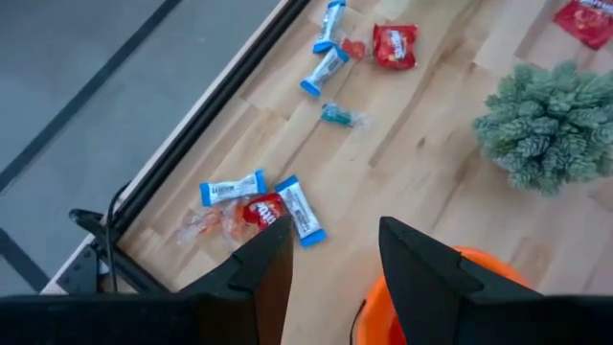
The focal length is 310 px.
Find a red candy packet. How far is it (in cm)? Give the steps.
Pixel: (395, 37)
Opposite edges: (374, 47), (413, 47)
Span in pixels = 413 - 374 = 39 px
True span ≈ 5.9 cm
Depth = focal length · true span / span in pixels = 310 · 5.9 / 39 = 46.9 cm
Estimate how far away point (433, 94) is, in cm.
45.6
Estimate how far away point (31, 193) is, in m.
1.389
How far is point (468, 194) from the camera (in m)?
0.418
